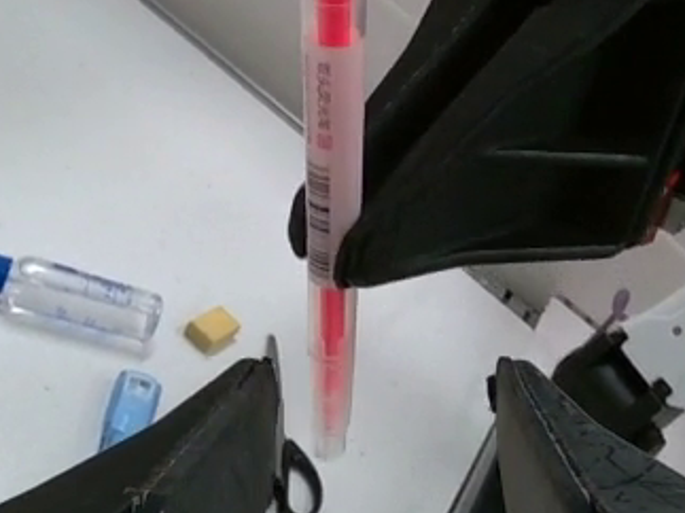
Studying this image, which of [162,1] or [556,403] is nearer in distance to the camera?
[556,403]

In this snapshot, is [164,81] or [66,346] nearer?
[66,346]

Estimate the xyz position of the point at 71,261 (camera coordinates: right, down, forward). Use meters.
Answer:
(-0.177, 0.004, 0.563)

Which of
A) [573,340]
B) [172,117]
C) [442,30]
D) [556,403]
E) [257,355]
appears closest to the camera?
[556,403]

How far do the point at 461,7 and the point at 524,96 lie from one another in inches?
0.93

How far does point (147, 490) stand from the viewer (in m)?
0.088

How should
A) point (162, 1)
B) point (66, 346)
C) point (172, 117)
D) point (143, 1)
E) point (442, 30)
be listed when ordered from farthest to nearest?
1. point (162, 1)
2. point (143, 1)
3. point (172, 117)
4. point (66, 346)
5. point (442, 30)

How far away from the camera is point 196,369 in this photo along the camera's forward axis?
55.0cm

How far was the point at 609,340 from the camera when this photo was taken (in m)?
0.555

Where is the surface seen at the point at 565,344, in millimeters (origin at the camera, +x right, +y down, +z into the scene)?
(226, 89, 822)

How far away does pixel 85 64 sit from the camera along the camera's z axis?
746 millimetres

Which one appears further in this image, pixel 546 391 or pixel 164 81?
pixel 164 81

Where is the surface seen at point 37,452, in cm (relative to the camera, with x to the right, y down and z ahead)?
(-16.0, 10.3, 44.7)

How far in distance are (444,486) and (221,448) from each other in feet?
1.668

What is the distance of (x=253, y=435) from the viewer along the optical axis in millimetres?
131

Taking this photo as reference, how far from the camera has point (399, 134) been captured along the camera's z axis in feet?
0.525

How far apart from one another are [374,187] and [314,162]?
0.019 m

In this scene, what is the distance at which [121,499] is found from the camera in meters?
0.085

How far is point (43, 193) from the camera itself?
1.958 feet

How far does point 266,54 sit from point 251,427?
839 millimetres

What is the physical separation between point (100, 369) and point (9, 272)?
77mm

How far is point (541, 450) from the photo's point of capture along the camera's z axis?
3.81 inches

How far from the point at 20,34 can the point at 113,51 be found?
0.285 ft
